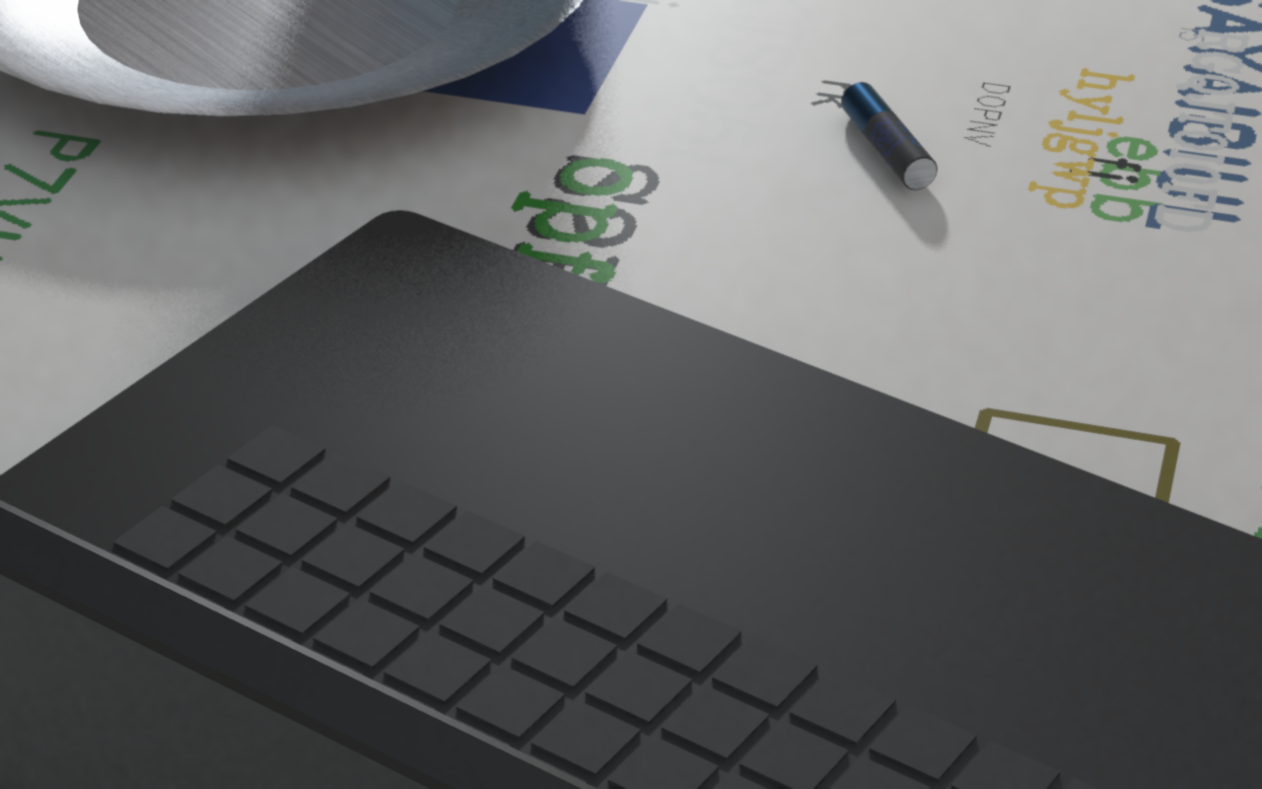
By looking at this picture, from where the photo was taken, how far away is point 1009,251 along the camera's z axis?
2.509 feet

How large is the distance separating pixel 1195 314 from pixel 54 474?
11.40 inches

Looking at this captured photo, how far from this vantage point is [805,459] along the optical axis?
2.195ft

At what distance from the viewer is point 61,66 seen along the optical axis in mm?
815

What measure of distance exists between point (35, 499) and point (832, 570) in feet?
0.590

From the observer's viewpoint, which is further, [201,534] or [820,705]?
[201,534]

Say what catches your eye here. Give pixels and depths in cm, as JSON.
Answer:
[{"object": "battery", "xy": [888, 136], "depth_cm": 79.5}]

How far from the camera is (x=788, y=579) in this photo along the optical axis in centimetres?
63.3

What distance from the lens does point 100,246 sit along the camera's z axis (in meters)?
0.763

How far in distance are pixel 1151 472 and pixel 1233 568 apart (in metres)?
0.053

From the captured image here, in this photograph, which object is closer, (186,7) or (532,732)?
(532,732)

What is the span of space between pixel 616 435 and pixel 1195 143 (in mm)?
225

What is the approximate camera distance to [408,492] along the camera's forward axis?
2.151ft

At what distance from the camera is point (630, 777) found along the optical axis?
580 millimetres

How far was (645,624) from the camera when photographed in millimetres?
620

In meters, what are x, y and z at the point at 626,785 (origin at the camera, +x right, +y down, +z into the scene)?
(-0.001, 0.078, 0.578)

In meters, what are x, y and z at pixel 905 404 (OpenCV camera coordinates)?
(0.065, 0.002, 0.687)

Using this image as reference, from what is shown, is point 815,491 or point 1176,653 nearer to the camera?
point 1176,653
